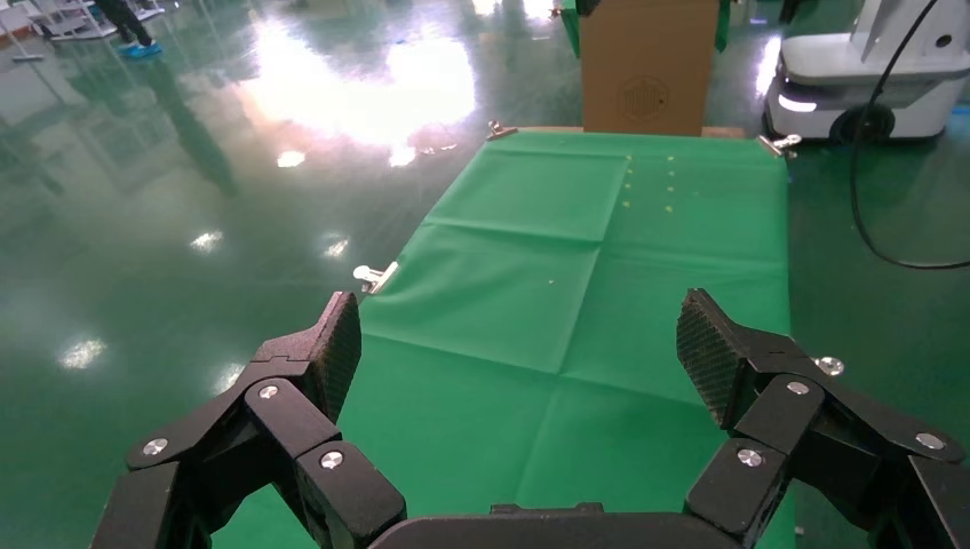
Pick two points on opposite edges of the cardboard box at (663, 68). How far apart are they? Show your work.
Physical size: about 37.8 cm
Endpoints: (581, 68), (710, 68)
Size in the image = 710 - 581 = 129 px
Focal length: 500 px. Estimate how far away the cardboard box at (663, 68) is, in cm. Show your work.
Depth = focal length * physical size / size in the image = 500 * 37.8 / 129 = 146.5 cm
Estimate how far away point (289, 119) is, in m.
2.814
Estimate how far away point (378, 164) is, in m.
2.385
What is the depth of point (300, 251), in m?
1.959
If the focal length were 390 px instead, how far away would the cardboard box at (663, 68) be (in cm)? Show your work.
Depth = focal length * physical size / size in the image = 390 * 37.8 / 129 = 114.3 cm
